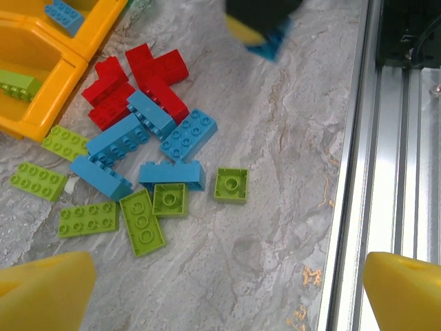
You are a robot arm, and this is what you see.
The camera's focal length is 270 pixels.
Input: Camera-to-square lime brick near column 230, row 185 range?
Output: Approx. 27.6 centimeters
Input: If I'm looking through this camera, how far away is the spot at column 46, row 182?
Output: Approx. 30.9 centimeters
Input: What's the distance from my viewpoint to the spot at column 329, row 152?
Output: Approx. 29.1 centimeters
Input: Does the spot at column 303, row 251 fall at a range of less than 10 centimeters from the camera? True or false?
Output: False
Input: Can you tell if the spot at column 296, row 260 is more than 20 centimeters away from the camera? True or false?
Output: True
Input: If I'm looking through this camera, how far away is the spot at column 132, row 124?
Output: Approx. 29.8 centimeters
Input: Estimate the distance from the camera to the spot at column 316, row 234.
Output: Approx. 26.1 centimeters
